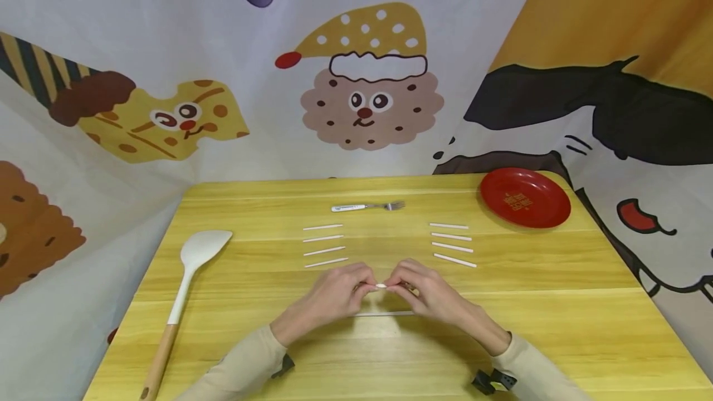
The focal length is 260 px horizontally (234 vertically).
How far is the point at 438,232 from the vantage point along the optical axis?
59.9cm

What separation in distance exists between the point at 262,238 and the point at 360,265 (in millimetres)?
270

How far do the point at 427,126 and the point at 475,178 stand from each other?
264 millimetres

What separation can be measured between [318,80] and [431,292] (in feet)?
1.363

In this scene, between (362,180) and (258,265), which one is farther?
(362,180)

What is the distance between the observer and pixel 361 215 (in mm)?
624

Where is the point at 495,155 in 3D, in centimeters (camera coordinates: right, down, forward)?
(36.7, -13.0, 67.8)

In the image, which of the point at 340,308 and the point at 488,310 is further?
the point at 488,310

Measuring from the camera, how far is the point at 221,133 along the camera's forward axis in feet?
1.772

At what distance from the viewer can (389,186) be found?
2.275ft

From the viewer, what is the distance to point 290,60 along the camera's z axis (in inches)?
15.73

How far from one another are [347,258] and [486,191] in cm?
40.7

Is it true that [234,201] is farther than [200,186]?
No

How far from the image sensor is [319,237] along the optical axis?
58.5 cm

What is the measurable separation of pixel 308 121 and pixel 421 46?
0.813 feet

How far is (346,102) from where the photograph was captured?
48.4cm

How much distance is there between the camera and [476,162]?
2.272 ft

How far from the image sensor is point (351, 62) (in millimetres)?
416

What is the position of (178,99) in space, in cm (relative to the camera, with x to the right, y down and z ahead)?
(-29.5, -18.9, 43.8)

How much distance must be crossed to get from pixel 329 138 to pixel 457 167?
36.5 centimetres

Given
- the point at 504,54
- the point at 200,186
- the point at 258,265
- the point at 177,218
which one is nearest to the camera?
the point at 504,54

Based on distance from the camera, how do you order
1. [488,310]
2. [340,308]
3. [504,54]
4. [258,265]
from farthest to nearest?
[258,265] > [488,310] > [504,54] > [340,308]

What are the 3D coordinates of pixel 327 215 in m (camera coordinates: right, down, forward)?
(-0.064, 0.039, 0.626)
